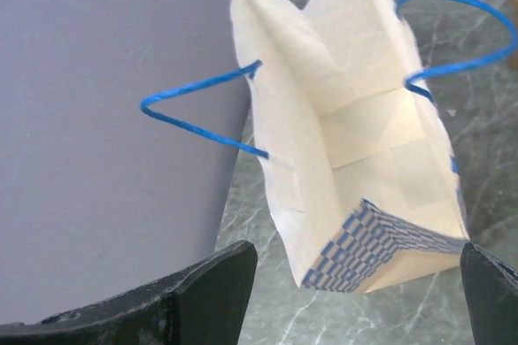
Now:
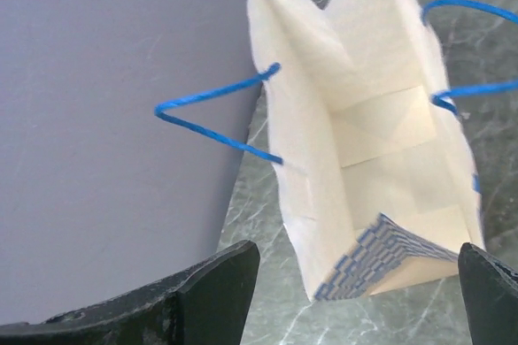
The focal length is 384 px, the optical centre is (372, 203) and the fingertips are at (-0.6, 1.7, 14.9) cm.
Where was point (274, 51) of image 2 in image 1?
[258, 52]
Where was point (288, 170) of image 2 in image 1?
[274, 164]
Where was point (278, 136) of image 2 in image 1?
[263, 131]
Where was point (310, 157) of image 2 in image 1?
[297, 153]
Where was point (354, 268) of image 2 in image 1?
[342, 257]
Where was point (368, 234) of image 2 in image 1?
[353, 221]
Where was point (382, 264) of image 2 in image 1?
[373, 255]
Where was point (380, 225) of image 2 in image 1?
[364, 211]
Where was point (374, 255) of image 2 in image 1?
[362, 244]
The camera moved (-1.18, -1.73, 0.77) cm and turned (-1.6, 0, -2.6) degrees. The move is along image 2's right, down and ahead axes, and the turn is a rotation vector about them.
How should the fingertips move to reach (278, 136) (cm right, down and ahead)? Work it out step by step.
In image 1: (263, 131)
Lens distortion: small
With the camera's turn undone = (263, 131) rotated by (1.6, 0, 2.6) degrees = (266, 115)
Parallax in y = 115 − 136 = -21 px
Pixels from centre = 115 − 203 = -88 px
Depth = (focal length × move down − pixels from centre × move ahead) ÷ parallax = (384 × (-1.73) − (-88) × 0.77) ÷ (-21) = (-664.32 − (-67.76)) ÷ (-21) = -596.56 ÷ (-21) = 28.4 cm
Right of the camera = (x − centre x) × depth ÷ focal length = (278 − 372) × 28.4 ÷ 384 = -7.0 cm
Down from the camera = (y − centre y) × depth ÷ focal length = (136 − 203) × 28.4 ÷ 384 = -5.0 cm
From the fingertips = (right, down, depth) − fingertips = (-7.0, -5.0, 28.4) − (-0.6, 1.7, 14.9) = (-6.4, -6.7, 13.5) cm
If I closed now, would that point be between the fingertips? no
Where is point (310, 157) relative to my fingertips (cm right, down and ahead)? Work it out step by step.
In image 1: (297, 153)
Lens distortion: small
With the camera's turn undone = (297, 153) rotated by (1.6, 0, 2.6) degrees = (299, 139)
Parallax in y = 139 − 157 = -18 px
Pixels from centre = 139 − 203 = -64 px
Depth = (focal length × move down − pixels from centre × move ahead) ÷ parallax = (384 × (-1.73) − (-64) × 0.77) ÷ (-18) = (-664.32 − (-49.28)) ÷ (-18) = -615.04 ÷ (-18) = 34.2 cm
Right of the camera = (x − centre x) × depth ÷ focal length = (310 − 372) × 34.2 ÷ 384 = -5.5 cm
Down from the camera = (y − centre y) × depth ÷ focal length = (157 − 203) × 34.2 ÷ 384 = -4.1 cm
From the fingertips = (right, down, depth) − fingertips = (-5.5, -4.1, 34.2) − (-0.6, 1.7, 14.9) = (-4.9, -5.8, 19.3) cm
If I closed now, would that point be between the fingertips? no
